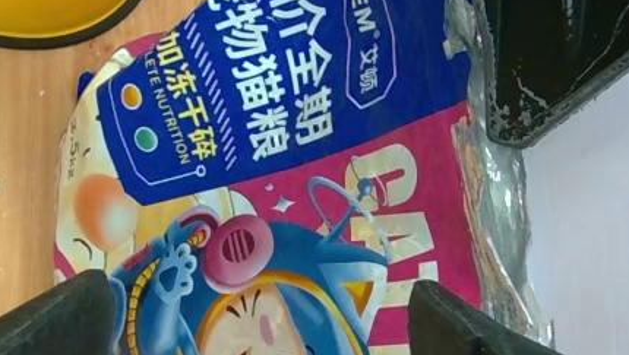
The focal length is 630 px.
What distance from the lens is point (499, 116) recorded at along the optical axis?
0.175 meters

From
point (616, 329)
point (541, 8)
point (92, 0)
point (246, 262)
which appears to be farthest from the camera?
point (616, 329)

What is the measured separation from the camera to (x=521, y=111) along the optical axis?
169 millimetres

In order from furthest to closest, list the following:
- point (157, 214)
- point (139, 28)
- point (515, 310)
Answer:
point (139, 28) → point (157, 214) → point (515, 310)

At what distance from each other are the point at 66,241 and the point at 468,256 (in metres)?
0.212

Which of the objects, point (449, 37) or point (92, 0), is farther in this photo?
point (92, 0)

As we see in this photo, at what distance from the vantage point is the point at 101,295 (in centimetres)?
13.8

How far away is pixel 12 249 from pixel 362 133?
0.868 feet

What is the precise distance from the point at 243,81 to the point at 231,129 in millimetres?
21

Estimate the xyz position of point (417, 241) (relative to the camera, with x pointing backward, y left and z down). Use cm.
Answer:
(-20.5, -3.3, 2.1)

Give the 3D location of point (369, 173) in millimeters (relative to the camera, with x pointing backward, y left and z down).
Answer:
(-220, -19, -1)

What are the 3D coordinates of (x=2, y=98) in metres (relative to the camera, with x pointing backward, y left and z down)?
(-0.393, 0.200, -0.050)

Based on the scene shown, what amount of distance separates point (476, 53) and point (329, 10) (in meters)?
0.072

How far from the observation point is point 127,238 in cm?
29.3

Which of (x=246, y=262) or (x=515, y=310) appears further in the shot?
(x=246, y=262)

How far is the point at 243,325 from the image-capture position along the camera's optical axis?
0.779 feet

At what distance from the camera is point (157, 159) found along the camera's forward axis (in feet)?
0.922

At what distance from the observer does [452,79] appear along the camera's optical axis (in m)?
0.192

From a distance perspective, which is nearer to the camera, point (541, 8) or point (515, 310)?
point (541, 8)

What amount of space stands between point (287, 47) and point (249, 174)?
53 mm

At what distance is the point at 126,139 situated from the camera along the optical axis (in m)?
0.281

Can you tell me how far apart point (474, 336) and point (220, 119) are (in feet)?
0.603

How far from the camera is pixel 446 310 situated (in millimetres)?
116
